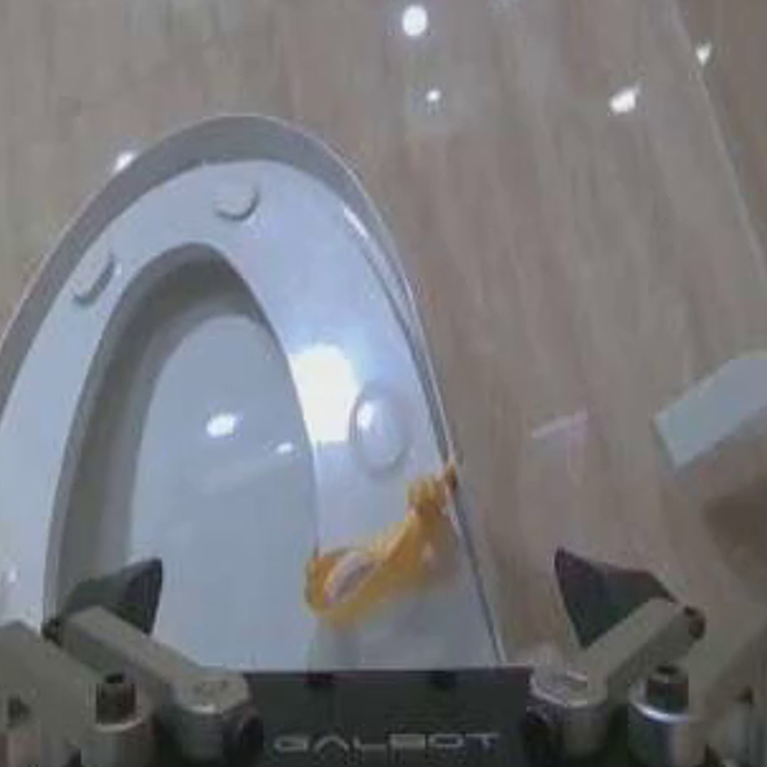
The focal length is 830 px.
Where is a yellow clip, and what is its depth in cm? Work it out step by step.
Location: (350, 578)
Edges: (315, 608), (450, 506)
Span in the image = sqrt((450 - 315)**2 + (608 - 506)**2) = 169 px
Actual span ~ 8.5 cm
Depth = focal length * actual span / span in the image = 830 * 8.5 / 169 = 41.7 cm
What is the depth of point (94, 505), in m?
0.591
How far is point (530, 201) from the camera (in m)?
0.824
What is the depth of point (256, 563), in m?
0.546
